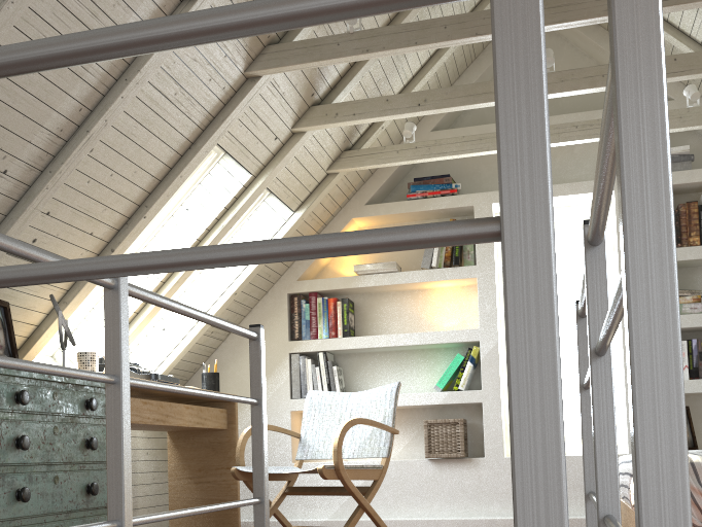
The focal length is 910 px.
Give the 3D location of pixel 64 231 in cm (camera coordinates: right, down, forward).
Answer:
(-101, -11, 318)

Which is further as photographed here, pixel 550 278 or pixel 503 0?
pixel 503 0

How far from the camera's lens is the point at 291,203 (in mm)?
4497

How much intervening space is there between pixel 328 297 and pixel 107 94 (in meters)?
2.39

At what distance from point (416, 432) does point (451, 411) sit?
22 centimetres

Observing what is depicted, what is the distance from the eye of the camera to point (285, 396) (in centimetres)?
492

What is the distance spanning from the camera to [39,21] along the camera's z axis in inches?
97.3

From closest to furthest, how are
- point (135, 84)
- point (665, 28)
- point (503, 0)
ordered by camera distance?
point (503, 0) < point (135, 84) < point (665, 28)

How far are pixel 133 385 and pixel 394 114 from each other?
2.49 m

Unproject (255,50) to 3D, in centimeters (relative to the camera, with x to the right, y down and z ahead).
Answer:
(-34, -75, 337)

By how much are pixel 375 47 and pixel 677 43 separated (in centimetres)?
176

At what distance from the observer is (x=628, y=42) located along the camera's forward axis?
0.66 metres

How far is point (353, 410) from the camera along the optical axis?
393 cm

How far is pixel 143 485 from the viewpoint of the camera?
456 cm

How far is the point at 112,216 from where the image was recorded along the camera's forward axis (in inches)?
132

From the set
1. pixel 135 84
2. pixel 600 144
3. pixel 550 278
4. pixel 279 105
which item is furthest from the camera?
pixel 279 105

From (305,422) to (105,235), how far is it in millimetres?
1259

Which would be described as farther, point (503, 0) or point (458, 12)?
point (458, 12)

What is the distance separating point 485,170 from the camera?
202 inches

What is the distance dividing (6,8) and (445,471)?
3195 millimetres

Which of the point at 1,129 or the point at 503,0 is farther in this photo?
the point at 1,129

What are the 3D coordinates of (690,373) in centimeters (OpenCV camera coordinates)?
(166, 54, 453)

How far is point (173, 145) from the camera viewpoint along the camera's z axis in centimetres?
336
